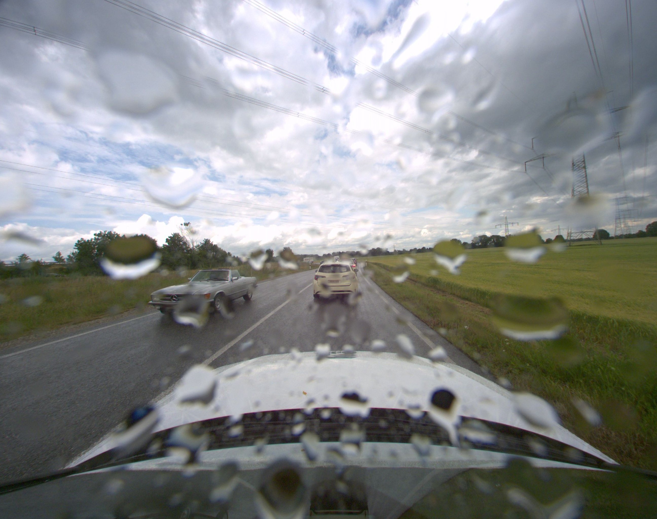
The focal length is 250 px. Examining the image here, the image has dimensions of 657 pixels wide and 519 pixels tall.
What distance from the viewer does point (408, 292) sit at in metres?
10.5

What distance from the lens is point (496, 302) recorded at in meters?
9.89

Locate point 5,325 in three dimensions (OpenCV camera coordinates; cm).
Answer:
(-850, 172, 638)

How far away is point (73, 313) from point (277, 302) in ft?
21.6

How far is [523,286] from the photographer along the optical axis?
1226 cm

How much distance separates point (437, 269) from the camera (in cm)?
2783

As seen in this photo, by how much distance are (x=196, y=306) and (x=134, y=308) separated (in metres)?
4.26

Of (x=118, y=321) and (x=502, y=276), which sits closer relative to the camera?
(x=118, y=321)

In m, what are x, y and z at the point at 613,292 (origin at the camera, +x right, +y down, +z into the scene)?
(11.18, 1.36, 9.81)

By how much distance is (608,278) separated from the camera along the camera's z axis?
13866 millimetres

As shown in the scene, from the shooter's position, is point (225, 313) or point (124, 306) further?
point (124, 306)

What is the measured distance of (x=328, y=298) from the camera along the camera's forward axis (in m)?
9.53

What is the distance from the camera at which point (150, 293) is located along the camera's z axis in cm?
1280

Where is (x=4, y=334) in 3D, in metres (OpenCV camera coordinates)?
(-7.95, 1.82, 5.95)

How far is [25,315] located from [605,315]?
1633 cm

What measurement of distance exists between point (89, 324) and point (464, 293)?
47.3 ft

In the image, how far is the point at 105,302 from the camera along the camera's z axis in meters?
10.2

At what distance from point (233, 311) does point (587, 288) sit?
1492cm

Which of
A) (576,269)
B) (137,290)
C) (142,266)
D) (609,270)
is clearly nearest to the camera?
(137,290)

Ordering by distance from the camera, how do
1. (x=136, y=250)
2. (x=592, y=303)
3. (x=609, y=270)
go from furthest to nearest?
(x=136, y=250) → (x=609, y=270) → (x=592, y=303)

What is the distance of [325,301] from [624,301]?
10.1 metres

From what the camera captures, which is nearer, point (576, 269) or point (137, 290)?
point (137, 290)

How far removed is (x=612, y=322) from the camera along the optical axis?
18.4ft
